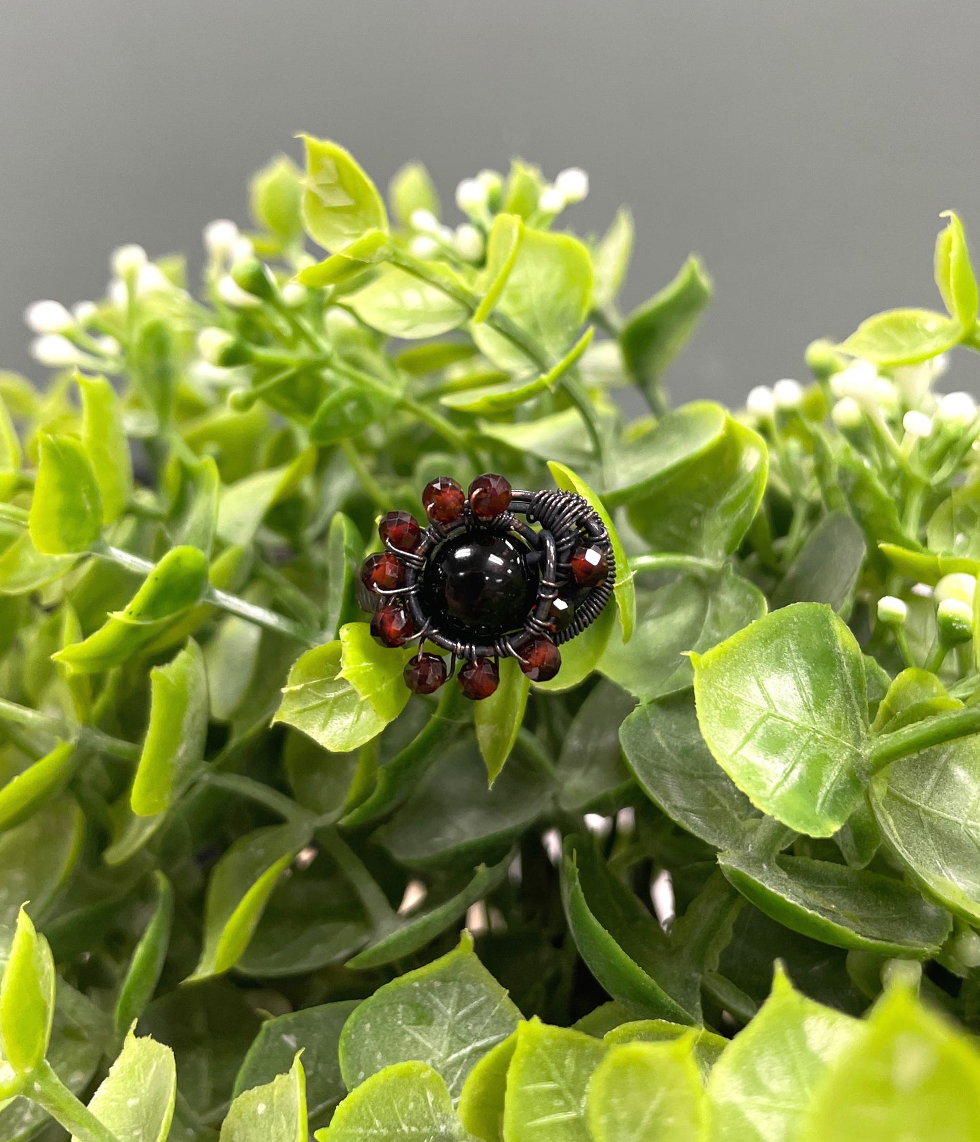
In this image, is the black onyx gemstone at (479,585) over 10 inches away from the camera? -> No
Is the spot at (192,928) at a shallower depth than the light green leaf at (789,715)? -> No
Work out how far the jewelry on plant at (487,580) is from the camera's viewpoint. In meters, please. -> 0.151 meters
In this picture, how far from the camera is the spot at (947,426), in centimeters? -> 15.8 centimeters
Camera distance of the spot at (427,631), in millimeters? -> 149 millimeters
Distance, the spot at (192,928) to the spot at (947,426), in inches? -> 3.9 inches
